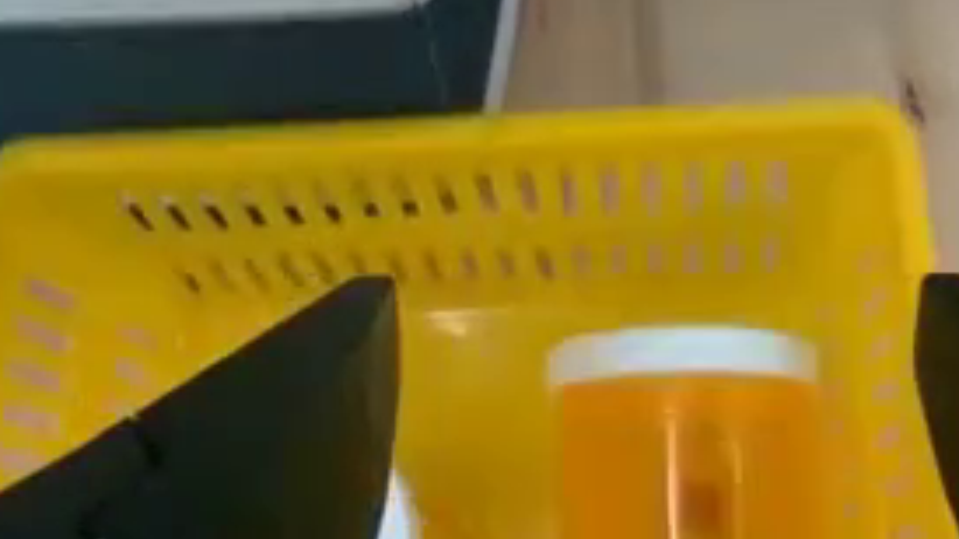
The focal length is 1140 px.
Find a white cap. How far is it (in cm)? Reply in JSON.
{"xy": [684, 348], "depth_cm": 17.9}
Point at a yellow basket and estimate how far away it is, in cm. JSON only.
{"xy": [558, 225], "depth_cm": 20.7}
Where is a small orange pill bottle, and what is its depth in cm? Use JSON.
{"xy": [691, 488], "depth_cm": 17.5}
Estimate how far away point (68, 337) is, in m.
0.206
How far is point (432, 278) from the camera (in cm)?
22.5
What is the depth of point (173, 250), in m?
0.219
